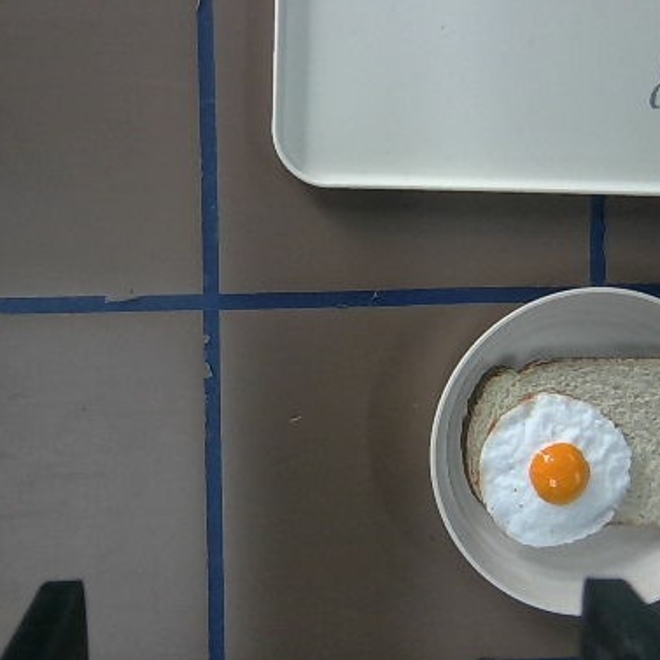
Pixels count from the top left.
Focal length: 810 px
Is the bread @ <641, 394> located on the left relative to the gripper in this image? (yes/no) No
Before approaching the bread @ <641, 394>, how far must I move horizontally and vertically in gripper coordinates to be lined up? Right 21.5 cm, then down 3.2 cm
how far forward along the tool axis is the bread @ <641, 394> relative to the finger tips 33.4 cm
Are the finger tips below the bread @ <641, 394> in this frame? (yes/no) Yes
